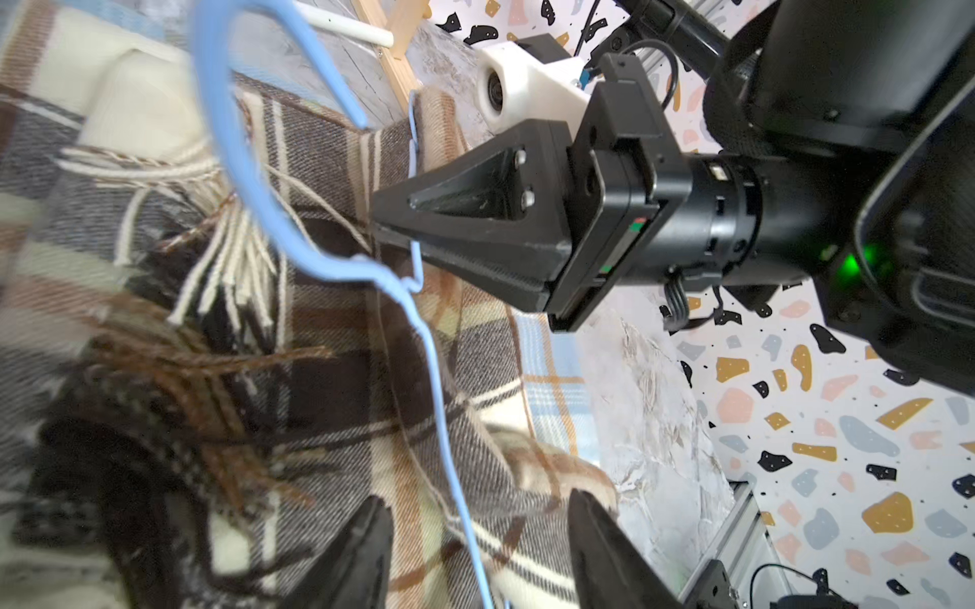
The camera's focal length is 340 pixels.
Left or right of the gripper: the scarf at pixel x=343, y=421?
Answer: left
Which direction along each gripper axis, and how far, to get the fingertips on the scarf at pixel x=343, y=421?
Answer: left by 76mm / down by 44mm / forward by 80mm
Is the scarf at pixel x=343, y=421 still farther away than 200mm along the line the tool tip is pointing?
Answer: no
